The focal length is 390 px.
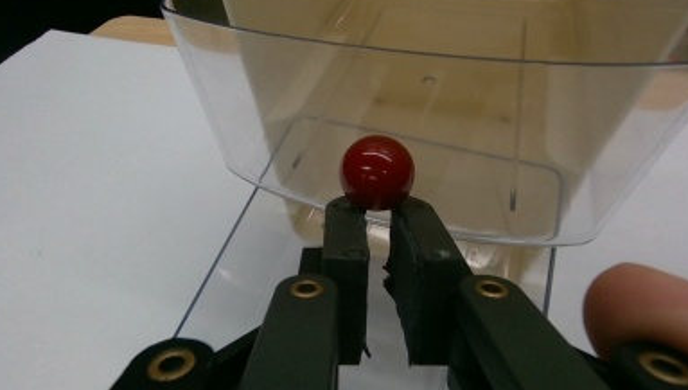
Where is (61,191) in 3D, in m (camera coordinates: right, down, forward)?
(-0.214, -0.003, 0.295)

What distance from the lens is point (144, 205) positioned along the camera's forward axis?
277 millimetres

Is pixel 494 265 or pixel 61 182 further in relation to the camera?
pixel 61 182

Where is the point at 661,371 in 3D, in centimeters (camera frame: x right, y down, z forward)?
(4.6, 2.6, 5.6)

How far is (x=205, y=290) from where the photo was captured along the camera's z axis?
22.9 cm

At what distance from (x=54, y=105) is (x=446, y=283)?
0.431m

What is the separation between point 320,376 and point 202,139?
0.979 feet

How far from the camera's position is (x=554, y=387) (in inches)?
1.96

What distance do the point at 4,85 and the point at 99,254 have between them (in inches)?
11.40

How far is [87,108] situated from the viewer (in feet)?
1.195

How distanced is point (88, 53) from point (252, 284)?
14.76 inches

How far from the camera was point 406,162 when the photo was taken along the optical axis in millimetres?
98

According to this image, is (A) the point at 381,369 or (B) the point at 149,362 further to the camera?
(A) the point at 381,369

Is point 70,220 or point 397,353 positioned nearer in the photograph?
point 397,353

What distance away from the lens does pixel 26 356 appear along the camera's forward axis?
21.3cm

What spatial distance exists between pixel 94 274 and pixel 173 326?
72mm

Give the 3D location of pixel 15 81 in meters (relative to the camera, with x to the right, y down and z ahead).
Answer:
(-0.344, -0.119, 0.409)

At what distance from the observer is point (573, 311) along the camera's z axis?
0.202m

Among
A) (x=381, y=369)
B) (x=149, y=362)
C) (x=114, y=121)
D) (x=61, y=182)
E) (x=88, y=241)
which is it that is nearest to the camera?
(x=149, y=362)

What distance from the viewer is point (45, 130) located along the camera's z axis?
34.8 centimetres

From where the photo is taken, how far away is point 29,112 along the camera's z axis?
0.369 metres

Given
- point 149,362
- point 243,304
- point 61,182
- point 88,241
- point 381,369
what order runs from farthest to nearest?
point 61,182 → point 88,241 → point 243,304 → point 381,369 → point 149,362
